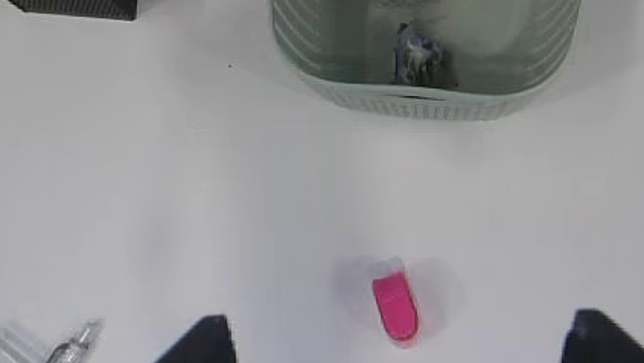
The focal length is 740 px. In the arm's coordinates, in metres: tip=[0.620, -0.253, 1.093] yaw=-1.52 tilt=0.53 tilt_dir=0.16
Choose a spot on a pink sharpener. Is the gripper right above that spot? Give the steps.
Pink sharpener: pixel (392, 290)
Spot straight below the gripper: (417, 273)
Error right in the image ≈ -0.013 m
Error up in the image ≈ -0.008 m
Image right, in the arm's axes = (cos(yaw), sin(yaw)) = (cos(-1.52), sin(-1.52)) = (0.051, -0.999)
Image up, in the arm's axes = (-sin(yaw), cos(yaw)) = (0.999, 0.051)
Move = error right × image right + error up × image up = -0.013 × (0.051, -0.999) + (-0.008) × (0.999, 0.051) = (-0.009, 0.013) m
New position = tip + move = (0.620, -0.253) + (-0.009, 0.013) = (0.611, -0.240) m
Distance to move = √((-0.009)² + 0.013²) = 0.016 m
Lined up (within 0.02 m)? 0.016 < 0.02, so yes
